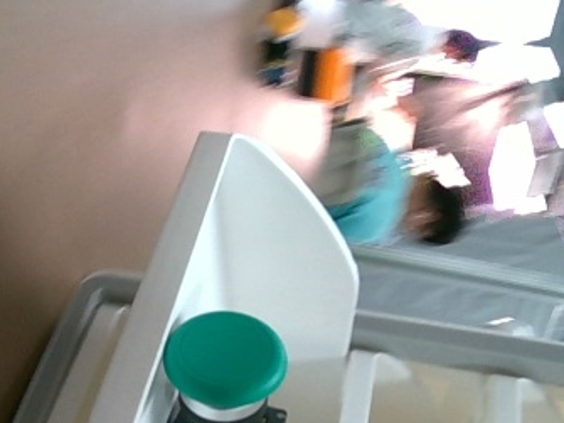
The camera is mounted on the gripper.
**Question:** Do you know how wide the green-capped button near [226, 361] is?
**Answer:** around 3.2 cm

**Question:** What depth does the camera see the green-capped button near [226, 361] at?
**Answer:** around 16.6 cm

